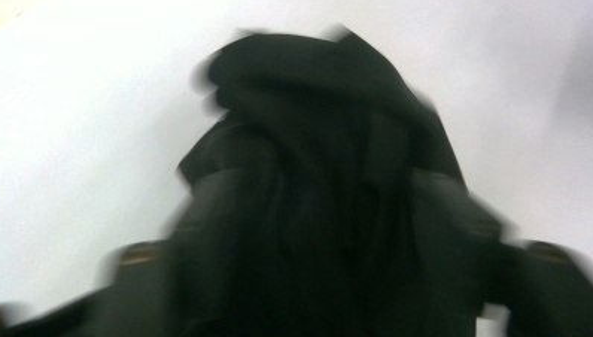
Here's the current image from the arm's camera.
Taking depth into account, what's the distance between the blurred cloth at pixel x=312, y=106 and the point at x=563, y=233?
roughly 19.0 cm
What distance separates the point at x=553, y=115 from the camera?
roughly 24.9 cm
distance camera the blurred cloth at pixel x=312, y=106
roughly 16.7 cm
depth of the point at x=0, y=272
roughly 18.2 cm
